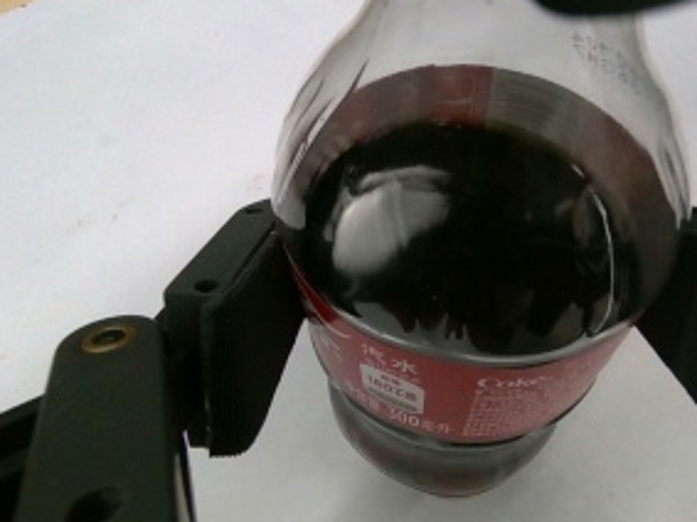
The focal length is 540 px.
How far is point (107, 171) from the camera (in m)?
0.247
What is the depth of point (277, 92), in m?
0.281
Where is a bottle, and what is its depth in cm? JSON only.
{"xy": [481, 198], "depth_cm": 7.1}
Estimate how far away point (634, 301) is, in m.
0.082
